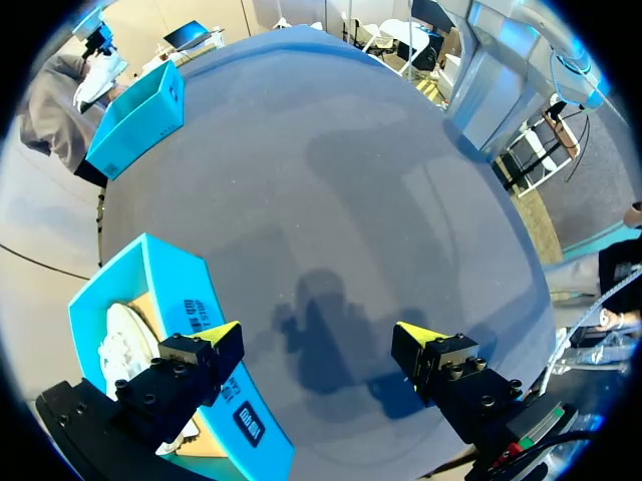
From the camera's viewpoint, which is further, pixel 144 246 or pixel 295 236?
pixel 295 236

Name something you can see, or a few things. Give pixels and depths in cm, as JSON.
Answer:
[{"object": "box", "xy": [166, 302], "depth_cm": 17.9}]

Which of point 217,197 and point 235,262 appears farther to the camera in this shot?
point 217,197

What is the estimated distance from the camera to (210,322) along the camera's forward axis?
25.1 cm

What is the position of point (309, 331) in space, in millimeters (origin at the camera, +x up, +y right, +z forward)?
(-124, -14, 288)

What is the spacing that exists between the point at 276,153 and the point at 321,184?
4.51 inches

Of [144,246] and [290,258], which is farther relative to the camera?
[290,258]

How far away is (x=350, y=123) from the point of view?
1.286 feet

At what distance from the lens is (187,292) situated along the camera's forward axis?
9.06 inches

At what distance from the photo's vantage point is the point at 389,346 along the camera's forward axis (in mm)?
277

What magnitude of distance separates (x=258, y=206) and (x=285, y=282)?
5.31 inches

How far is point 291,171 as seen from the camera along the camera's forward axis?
1.183 feet

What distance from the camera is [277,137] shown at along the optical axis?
15.20 inches

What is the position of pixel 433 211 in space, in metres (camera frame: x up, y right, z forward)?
(0.059, 0.201, 0.332)

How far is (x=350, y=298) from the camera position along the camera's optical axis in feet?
0.982

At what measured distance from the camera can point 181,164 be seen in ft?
1.258

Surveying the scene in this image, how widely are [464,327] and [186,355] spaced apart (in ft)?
1.240

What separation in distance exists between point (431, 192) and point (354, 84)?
362 mm
